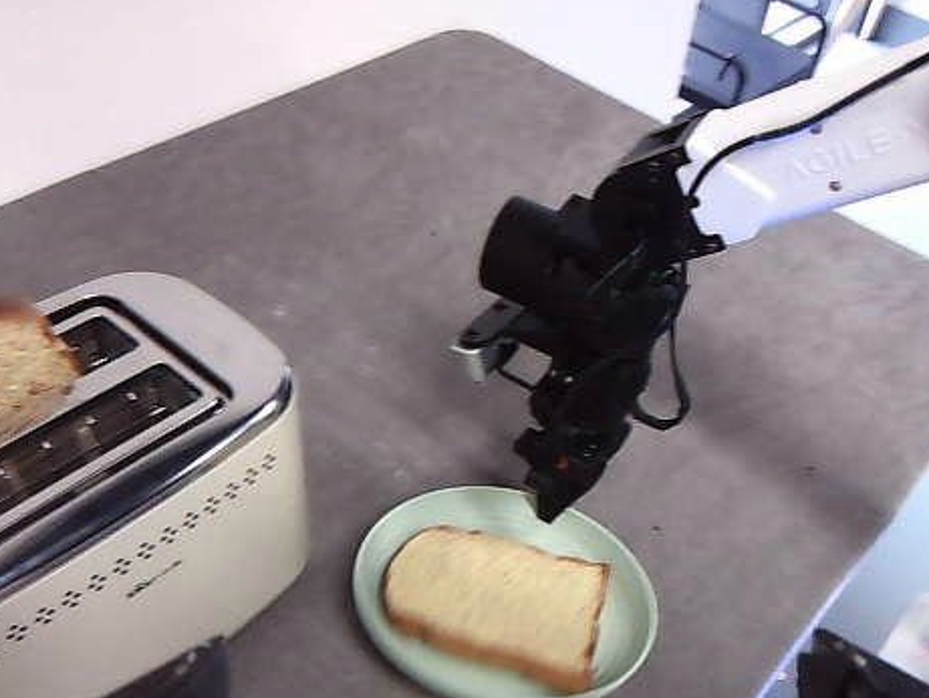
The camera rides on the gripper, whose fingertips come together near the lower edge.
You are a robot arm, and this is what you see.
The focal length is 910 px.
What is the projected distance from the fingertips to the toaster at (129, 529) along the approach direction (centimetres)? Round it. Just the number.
29
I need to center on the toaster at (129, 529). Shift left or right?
left
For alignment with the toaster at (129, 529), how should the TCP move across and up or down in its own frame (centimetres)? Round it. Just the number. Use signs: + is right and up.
-19, -10
